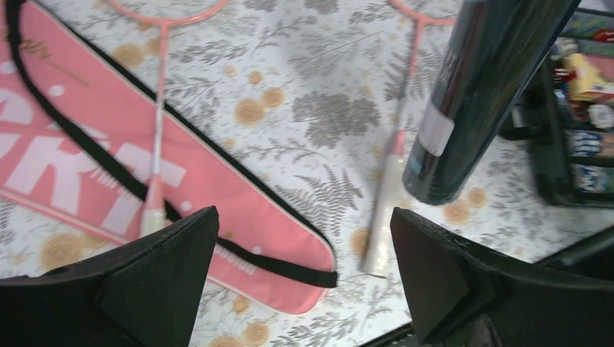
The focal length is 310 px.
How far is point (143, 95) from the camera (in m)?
0.399
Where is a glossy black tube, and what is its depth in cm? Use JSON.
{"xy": [506, 30], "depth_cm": 20.1}
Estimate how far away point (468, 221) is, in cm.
44.7
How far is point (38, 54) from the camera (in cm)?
38.7
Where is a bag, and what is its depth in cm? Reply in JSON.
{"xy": [274, 264], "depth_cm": 36.3}
